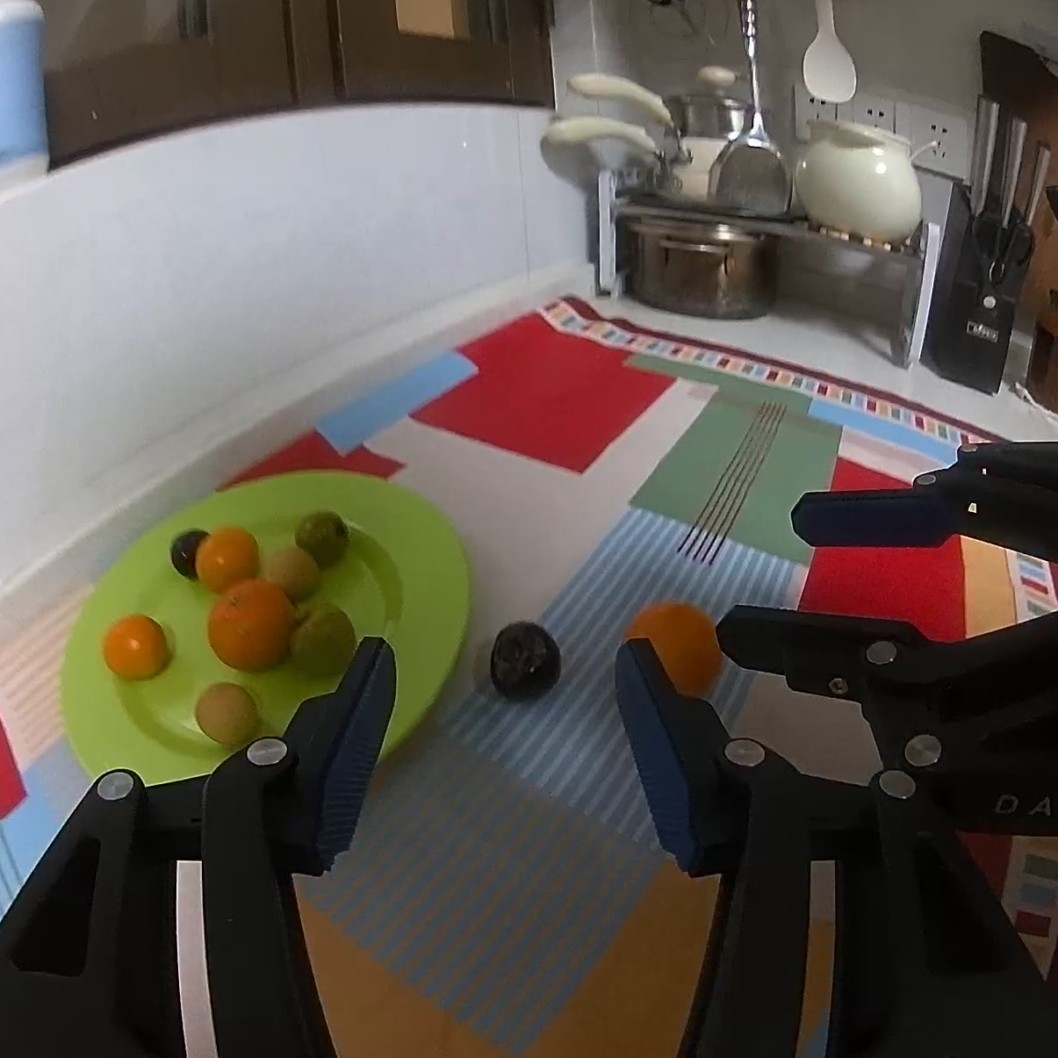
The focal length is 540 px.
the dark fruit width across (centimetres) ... 2.7
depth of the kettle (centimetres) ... 37.7
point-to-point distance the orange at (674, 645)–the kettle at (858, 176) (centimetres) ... 52.2
